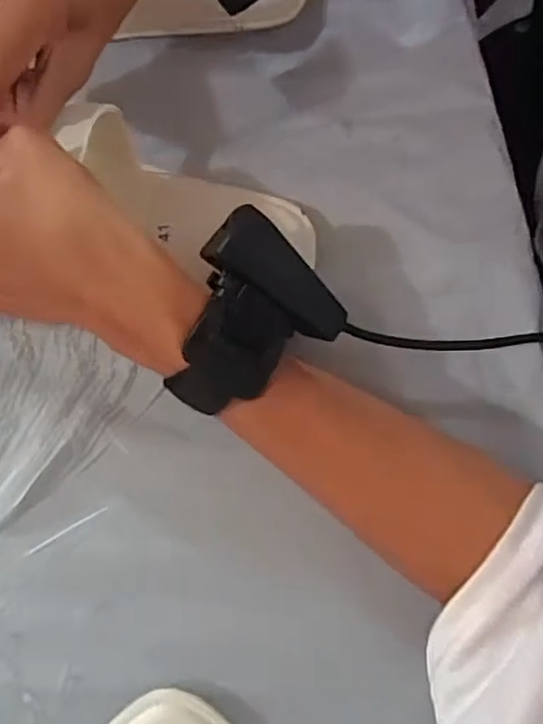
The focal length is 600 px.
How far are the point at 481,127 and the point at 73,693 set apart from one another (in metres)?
0.37

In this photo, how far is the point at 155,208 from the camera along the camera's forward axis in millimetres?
314

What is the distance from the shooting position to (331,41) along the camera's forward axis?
0.35m

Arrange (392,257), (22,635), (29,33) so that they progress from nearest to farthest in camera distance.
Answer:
1. (29,33)
2. (22,635)
3. (392,257)

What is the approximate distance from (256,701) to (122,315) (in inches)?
7.91

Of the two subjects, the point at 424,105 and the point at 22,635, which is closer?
the point at 22,635

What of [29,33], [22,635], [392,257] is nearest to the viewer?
[29,33]

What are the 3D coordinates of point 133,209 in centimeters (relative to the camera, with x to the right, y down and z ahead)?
(-7.6, -8.2, 31.0)

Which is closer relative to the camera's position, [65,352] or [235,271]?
[235,271]

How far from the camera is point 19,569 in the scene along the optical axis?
11.24 inches

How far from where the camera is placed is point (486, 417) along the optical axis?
33.5cm

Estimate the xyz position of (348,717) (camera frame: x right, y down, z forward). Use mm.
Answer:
(33, 170, 299)

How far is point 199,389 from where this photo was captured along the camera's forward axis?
0.24m

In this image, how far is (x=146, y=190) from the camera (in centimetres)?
31.3

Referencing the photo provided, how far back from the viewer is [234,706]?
0.29m

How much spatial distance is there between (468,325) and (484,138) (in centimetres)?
11.3

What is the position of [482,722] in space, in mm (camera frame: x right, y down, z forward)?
(75, 133, 240)

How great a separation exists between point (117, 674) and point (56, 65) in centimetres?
29.2

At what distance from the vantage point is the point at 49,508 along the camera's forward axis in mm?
294

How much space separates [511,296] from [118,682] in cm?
28.0

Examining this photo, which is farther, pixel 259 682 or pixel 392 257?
pixel 392 257

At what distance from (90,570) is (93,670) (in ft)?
0.15

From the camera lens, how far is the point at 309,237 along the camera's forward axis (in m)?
0.32
